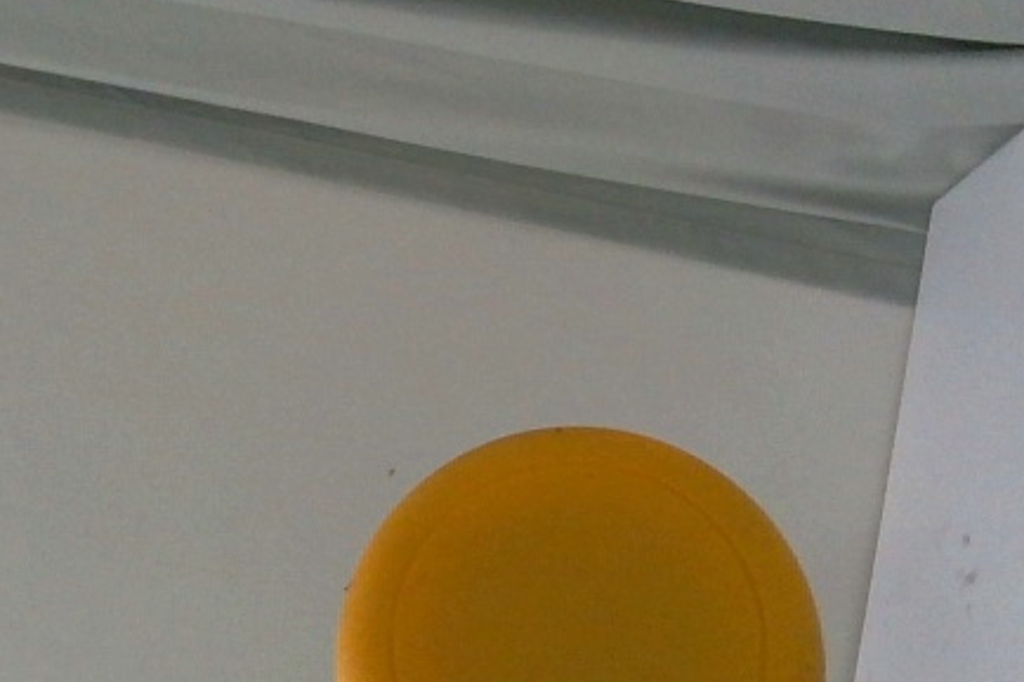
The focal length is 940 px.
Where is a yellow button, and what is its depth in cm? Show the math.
Location: (581, 664)
Endpoints: (338, 667), (822, 667)
Span in pixels = 822 - 338 = 484 px
Real span ≈ 3.5 cm
Depth = focal length · real span / span in pixels = 940 · 3.5 / 484 = 6.8 cm
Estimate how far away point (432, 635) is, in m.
0.07
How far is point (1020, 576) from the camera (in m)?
0.59
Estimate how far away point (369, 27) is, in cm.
67.4
